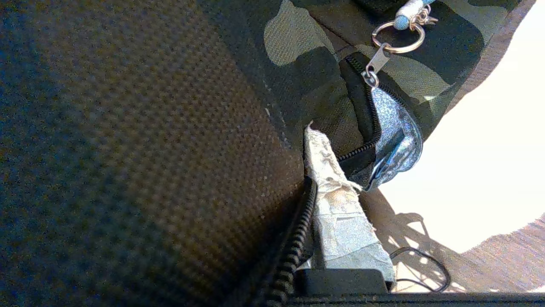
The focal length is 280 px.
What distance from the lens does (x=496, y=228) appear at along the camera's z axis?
455 millimetres

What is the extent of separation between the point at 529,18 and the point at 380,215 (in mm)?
463

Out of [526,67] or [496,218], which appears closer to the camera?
[526,67]

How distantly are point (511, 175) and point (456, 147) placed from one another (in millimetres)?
78

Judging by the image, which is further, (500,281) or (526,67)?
(500,281)

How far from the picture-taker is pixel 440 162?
0.43 meters

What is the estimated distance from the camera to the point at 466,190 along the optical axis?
17.35 inches

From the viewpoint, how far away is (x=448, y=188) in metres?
0.46

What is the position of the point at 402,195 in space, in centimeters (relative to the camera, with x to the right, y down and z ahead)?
(25.6, 8.4, 54.2)

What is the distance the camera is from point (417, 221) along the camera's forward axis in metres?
0.56

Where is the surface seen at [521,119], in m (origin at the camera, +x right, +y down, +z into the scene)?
(0.293, -0.040, 0.320)

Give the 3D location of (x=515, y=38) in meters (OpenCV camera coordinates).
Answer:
(0.245, -0.117, 0.274)

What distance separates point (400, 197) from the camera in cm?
54.9

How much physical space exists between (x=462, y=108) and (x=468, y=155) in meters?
0.08

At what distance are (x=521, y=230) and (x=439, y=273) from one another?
9.55 inches

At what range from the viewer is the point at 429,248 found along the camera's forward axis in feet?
1.96

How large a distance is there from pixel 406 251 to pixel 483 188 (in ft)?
0.92

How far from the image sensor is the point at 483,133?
0.36 metres

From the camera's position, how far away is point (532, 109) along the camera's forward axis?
307mm

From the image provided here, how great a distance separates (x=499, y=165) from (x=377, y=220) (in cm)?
30.9
